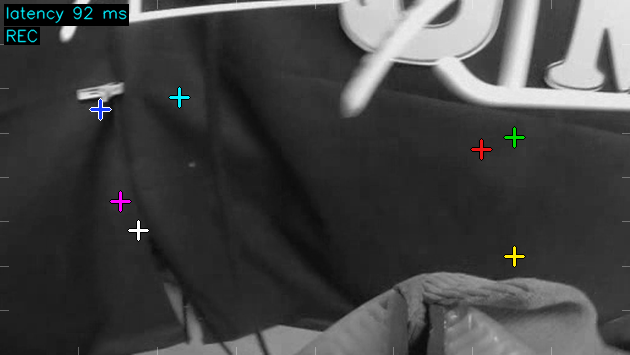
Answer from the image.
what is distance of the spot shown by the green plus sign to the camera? The spot shown by the green plus sign appears at a camera distance of 62.7 cm.
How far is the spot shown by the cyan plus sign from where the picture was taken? The spot shown by the cyan plus sign appears at a camera distance of 85.2 cm.
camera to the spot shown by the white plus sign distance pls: Looking through the camera, the spot shown by the white plus sign is about 100.7 cm away.
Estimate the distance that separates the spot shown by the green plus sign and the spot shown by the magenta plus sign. Measured in 3D, the distance from the spot shown by the green plus sign to the spot shown by the magenta plus sign is 93.4 cm.
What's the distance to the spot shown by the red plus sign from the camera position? The distance from the camera to the spot shown by the red plus sign comes out to 66.4 cm.
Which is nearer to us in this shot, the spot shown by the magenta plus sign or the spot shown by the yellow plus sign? Checking the spot shown by the magenta plus sign against the spot shown by the yellow plus sign, the one with less depth is the spot shown by the yellow plus sign.
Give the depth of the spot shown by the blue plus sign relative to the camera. The estimated depth of the spot shown by the blue plus sign from the camera is 81.8 cm.
